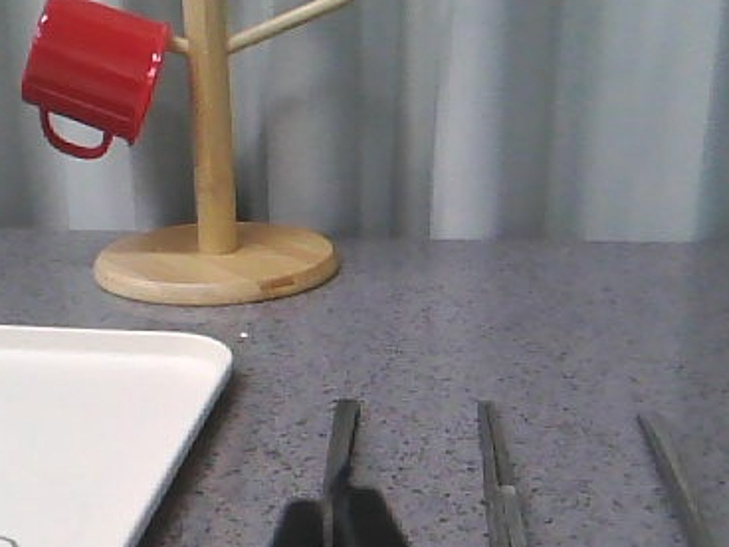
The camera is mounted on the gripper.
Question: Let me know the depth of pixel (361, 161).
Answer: Around 67.5 centimetres.

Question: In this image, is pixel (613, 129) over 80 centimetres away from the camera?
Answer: No.

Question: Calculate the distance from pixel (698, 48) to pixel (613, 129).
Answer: Around 6.9 centimetres.

